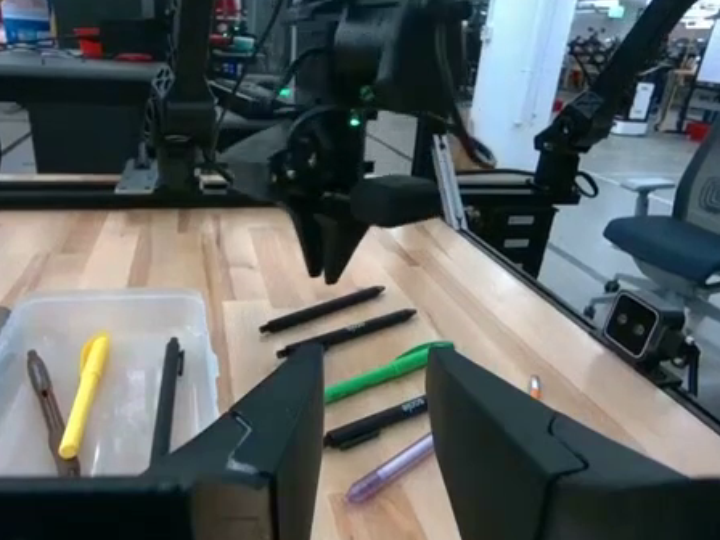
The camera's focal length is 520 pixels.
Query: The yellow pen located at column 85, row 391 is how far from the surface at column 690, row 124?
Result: Roughly 535.5 centimeters.
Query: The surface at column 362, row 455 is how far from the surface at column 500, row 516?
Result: Roughly 26.9 centimeters.
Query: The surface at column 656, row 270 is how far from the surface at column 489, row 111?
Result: Roughly 181.5 centimeters.
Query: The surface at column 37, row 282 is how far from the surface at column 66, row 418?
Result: Roughly 21.3 centimeters.
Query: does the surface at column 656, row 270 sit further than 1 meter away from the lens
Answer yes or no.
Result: Yes
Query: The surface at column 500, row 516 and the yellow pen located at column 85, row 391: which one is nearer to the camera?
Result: The surface at column 500, row 516 is the nearer one.
